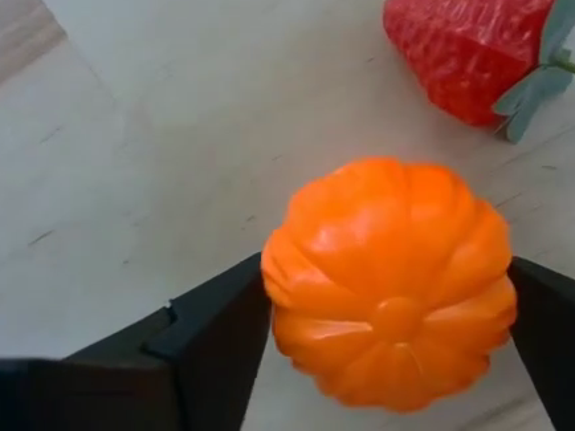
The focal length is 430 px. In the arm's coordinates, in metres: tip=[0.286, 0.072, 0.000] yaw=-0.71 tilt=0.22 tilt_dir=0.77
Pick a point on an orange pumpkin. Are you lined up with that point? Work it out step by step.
Orange pumpkin: at (387, 301)
Spot straight below the gripper: (389, 270)
Error right in the image ≈ -0.004 m
Error up in the image ≈ 0.005 m (measured parallel to the ground, though from here the point appears below the landing spot)
Image right, in the arm's axes = (cos(yaw), sin(yaw)) = (cos(-0.71), sin(-0.71)) = (0.758, -0.652)
Image up, in the arm's axes = (-sin(yaw), cos(yaw)) = (0.652, 0.758)
Move = error right × image right + error up × image up = -0.004 × (0.758, -0.652) + 0.005 × (0.652, 0.758) = (0.000, 0.006) m
Target = tip + move = (0.286, 0.072) + (0.000, 0.006) = (0.286, 0.078) m
Distance to move = √(0.000² + 0.006²) = 0.006 m
Lined up (within 0.02 m)? 0.006 < 0.02, so yes
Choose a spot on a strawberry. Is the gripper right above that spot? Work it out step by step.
Strawberry: at (478, 35)
Spot straight below the gripper: (389, 270)
Error right in the image ≈ 0.012 m
Error up in the image ≈ 0.052 m
Image right, in the arm's axes = (cos(yaw), sin(yaw)) = (cos(-0.71), sin(-0.71)) = (0.758, -0.652)
Image up, in the arm's axes = (-sin(yaw), cos(yaw)) = (0.652, 0.758)
Move = error right × image right + error up × image up = 0.012 × (0.758, -0.652) + 0.052 × (0.652, 0.758) = (0.043, 0.032) m
Target = tip + move = (0.286, 0.072) + (0.043, 0.032) = (0.329, 0.104) m
Distance to move = √(0.043² + 0.032²) = 0.054 m
Lined up (within 0.02 m)? 0.054 ≥ 0.02, so no
